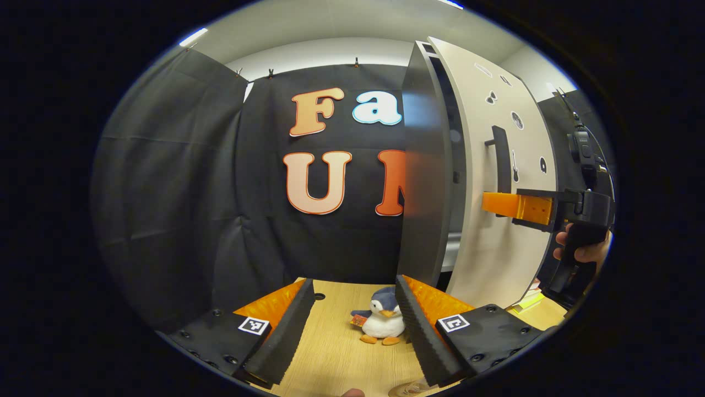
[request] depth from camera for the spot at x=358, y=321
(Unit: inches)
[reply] ~16.2 in
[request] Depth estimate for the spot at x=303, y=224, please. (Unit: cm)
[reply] ~81.5 cm
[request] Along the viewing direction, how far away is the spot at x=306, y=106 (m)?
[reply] ~0.786 m
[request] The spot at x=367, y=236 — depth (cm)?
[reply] ~78.5 cm
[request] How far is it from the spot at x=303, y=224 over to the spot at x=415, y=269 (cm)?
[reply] ~57.8 cm
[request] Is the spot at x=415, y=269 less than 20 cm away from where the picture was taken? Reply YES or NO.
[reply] NO
